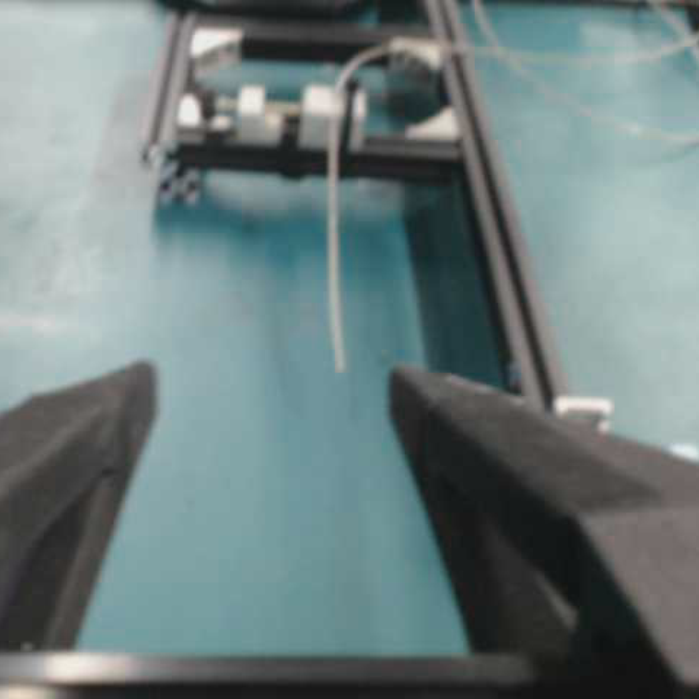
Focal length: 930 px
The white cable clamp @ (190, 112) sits 49.4 cm from the camera.
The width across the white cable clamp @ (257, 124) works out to 2.3 cm.
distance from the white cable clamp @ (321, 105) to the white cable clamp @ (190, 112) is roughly 7.1 cm
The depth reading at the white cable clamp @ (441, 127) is 50.1 cm.
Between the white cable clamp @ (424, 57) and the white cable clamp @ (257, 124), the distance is 13.8 cm.
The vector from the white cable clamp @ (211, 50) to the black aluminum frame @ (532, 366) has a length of 29.0 cm.
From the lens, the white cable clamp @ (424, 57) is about 55.4 cm away.
